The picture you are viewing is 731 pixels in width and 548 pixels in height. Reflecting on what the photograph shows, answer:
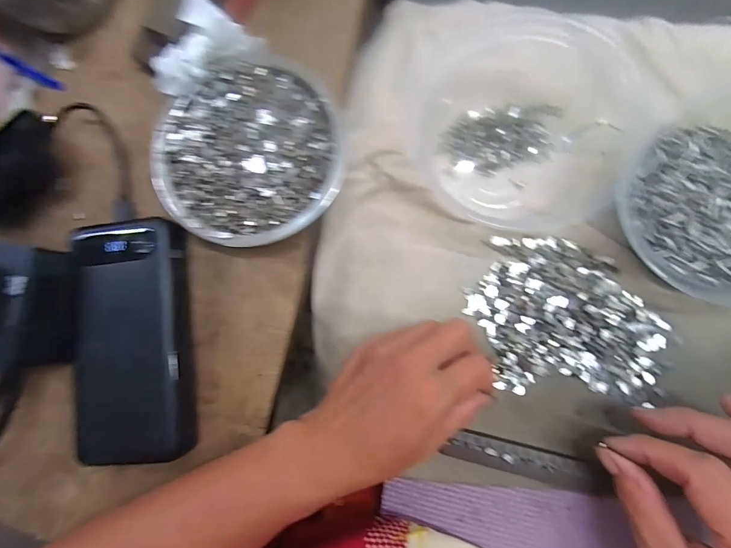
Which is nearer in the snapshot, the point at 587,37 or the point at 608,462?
the point at 608,462

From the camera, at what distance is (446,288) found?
0.25 meters

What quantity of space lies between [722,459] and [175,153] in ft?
1.11

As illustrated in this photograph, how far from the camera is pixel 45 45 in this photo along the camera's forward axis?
0.896 ft

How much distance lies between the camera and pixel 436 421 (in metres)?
0.19

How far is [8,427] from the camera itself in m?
0.24

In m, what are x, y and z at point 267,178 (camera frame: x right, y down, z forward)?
(-0.062, -0.060, 0.225)

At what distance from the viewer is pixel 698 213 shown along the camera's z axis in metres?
0.21

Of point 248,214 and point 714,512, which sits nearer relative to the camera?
point 714,512

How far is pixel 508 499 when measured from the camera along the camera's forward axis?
236 mm

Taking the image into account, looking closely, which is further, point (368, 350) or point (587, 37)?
point (587, 37)

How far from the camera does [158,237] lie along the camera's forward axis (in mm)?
231

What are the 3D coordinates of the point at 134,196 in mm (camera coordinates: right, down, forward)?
(-169, -56, 259)

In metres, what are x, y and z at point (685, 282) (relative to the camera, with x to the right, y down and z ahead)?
(0.188, 0.005, 0.209)

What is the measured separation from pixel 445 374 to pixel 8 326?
264 millimetres

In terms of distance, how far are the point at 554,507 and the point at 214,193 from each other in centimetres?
30.3

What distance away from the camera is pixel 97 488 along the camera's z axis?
0.24m

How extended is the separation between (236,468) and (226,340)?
0.08 meters

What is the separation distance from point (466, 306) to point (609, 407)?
0.366 ft

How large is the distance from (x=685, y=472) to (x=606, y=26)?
30.0 centimetres

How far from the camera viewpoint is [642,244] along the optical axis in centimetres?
21.3

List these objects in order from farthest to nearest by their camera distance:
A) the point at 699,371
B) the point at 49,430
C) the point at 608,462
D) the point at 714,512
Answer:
the point at 49,430 → the point at 699,371 → the point at 608,462 → the point at 714,512

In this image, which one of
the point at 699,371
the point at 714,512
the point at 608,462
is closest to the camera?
the point at 714,512
